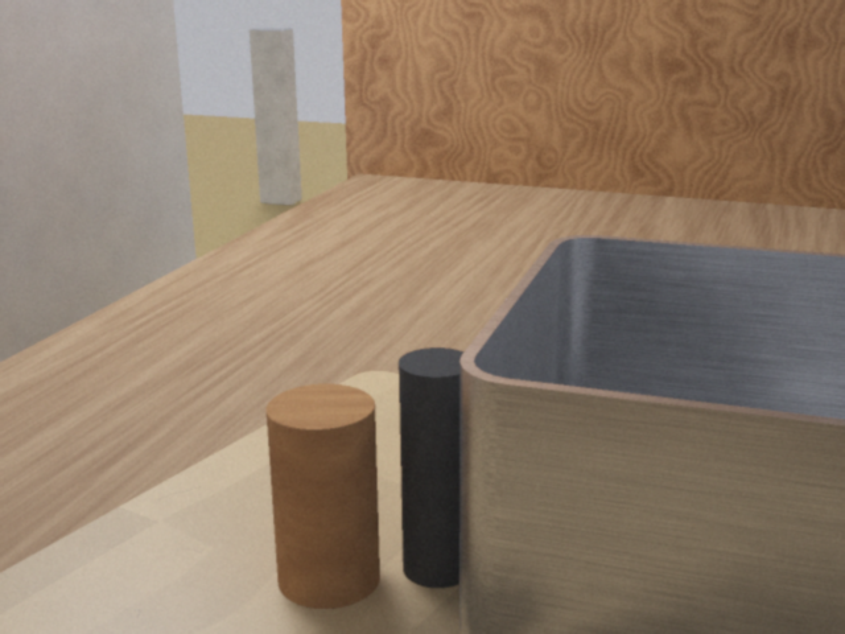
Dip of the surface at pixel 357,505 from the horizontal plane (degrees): 90
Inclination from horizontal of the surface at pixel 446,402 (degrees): 90
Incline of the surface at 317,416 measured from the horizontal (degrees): 0
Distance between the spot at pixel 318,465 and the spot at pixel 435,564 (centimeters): 6.3
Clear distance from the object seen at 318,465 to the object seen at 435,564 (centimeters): 0.9
